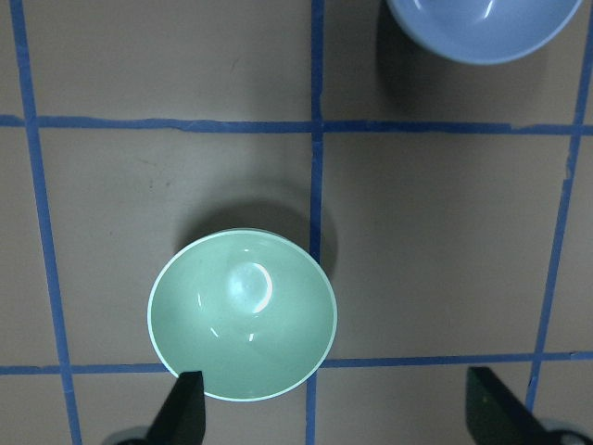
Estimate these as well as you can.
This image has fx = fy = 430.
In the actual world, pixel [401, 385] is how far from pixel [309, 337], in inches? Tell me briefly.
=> roughly 5.4 inches
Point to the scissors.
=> No scissors in view, so I can't say.
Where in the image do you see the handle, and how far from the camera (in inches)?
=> I don't see the handle anywhere in the frame.
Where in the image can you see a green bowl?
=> [242, 316]
